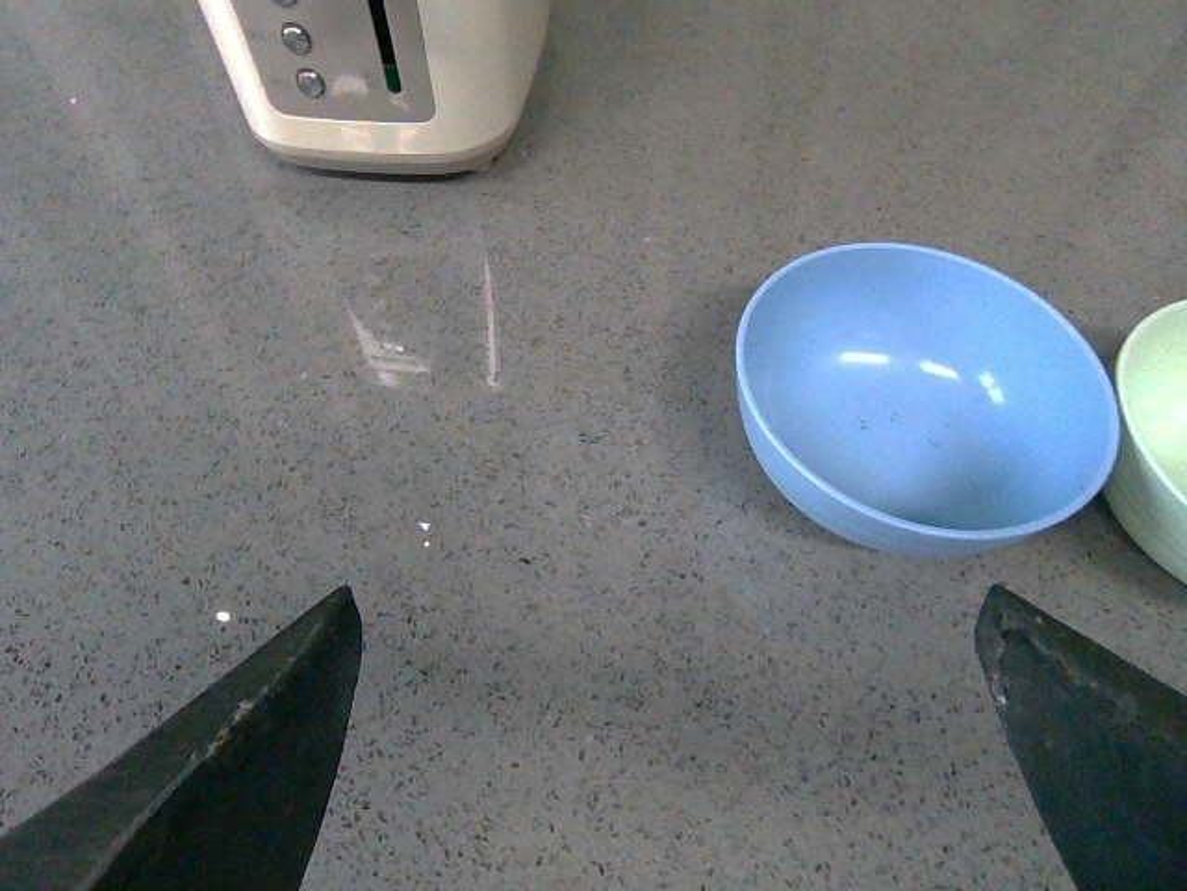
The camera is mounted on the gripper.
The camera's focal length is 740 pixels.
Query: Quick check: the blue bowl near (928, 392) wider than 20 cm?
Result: No
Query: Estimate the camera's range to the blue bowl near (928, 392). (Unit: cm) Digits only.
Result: 31.1
